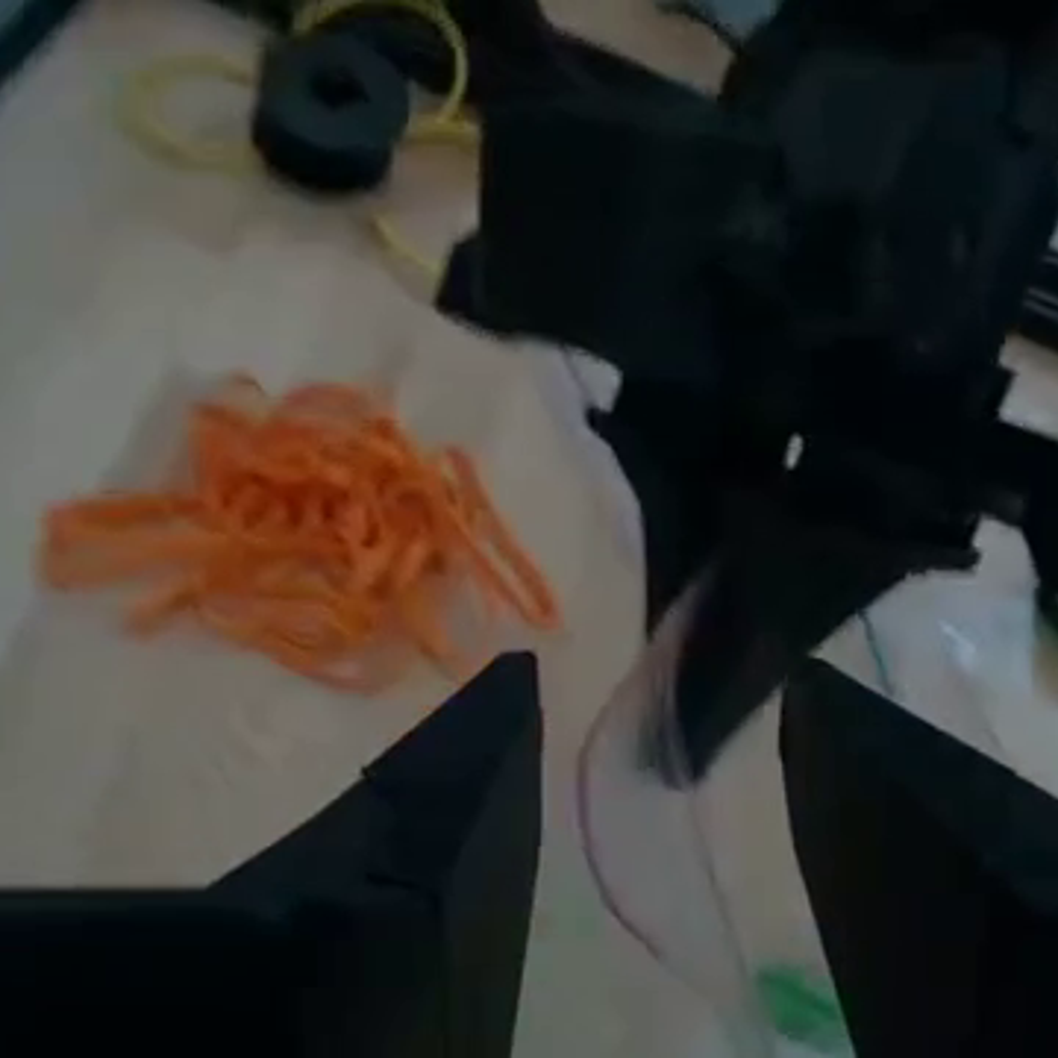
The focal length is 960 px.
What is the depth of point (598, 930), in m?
0.311
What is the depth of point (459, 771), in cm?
7.5
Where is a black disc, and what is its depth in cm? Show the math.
Position in the image: (333, 89)
Endpoints: (259, 91), (399, 137)
Span in the image = √((399 - 259)² + (137 - 91)²) = 147 px
True span ≈ 6.1 cm
Distance from the camera = focal length · true span / span in the image = 960 · 6.1 / 147 = 39.8 cm
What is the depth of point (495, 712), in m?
0.087
